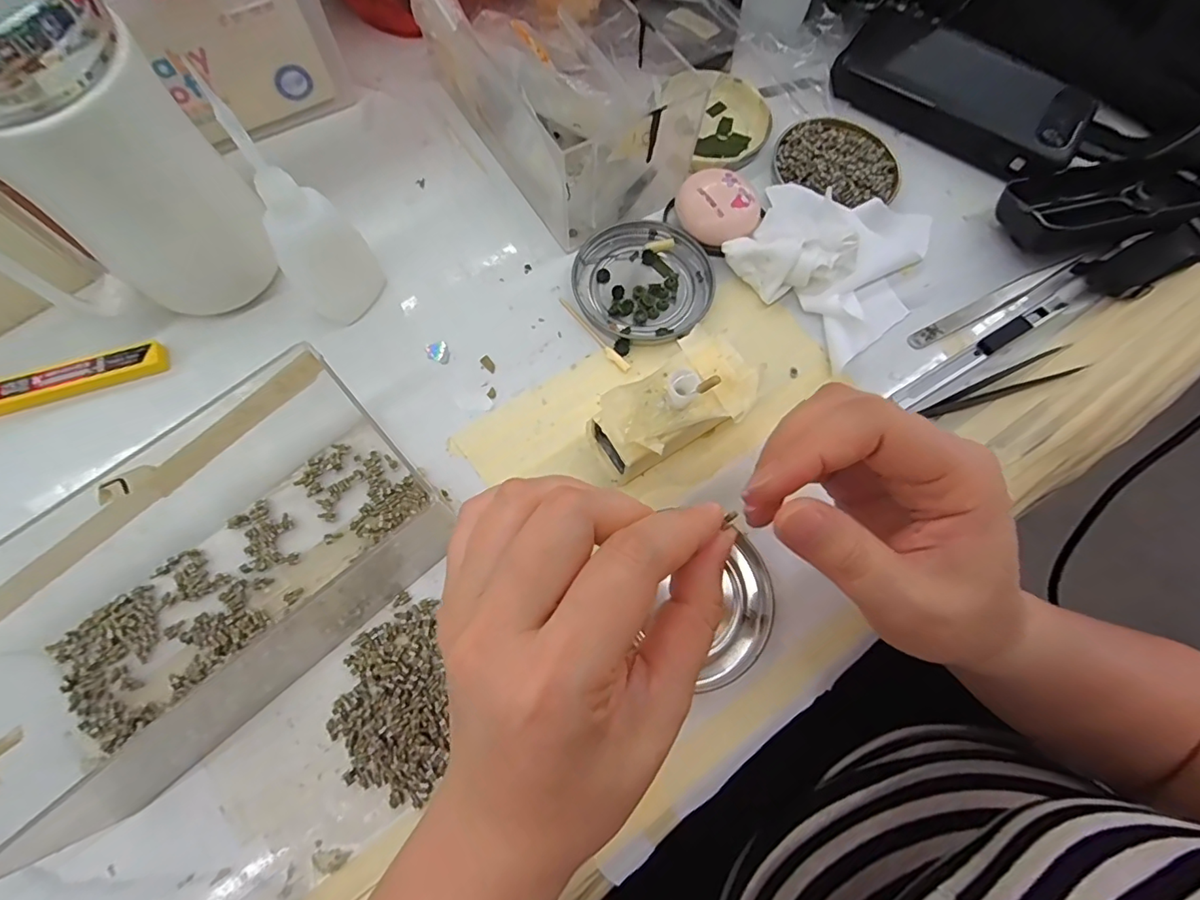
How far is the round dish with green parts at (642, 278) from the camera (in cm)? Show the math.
Edge pixels: (571, 285), (714, 285)
Actual size ≈ 8.3 cm
Size in pixels = 714 - 571 = 143 px
Focal length ≈ 520 px
Depth = focal length · actual size / size in pixels = 520 · 8.3 / 143 = 30.2 cm
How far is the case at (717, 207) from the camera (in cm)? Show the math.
Edge pixels: (674, 207), (761, 207)
Actual size ≈ 5.1 cm
Size in pixels = 761 - 674 = 87 px
Depth = focal length · actual size / size in pixels = 520 · 5.1 / 87 = 30.5 cm
